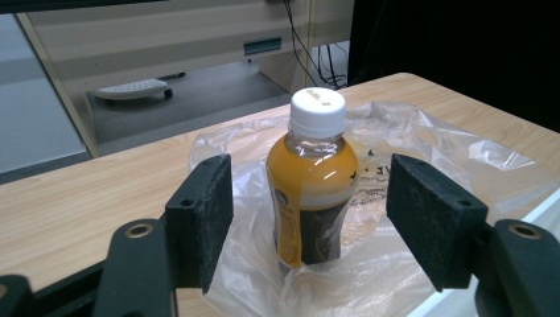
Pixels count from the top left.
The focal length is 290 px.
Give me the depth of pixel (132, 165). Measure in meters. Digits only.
0.370

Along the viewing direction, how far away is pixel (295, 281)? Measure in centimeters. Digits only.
16.7

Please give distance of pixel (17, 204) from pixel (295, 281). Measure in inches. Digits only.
13.3

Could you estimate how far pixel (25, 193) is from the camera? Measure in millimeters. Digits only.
330

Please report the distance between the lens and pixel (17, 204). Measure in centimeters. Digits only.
31.7

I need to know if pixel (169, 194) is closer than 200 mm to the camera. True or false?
false

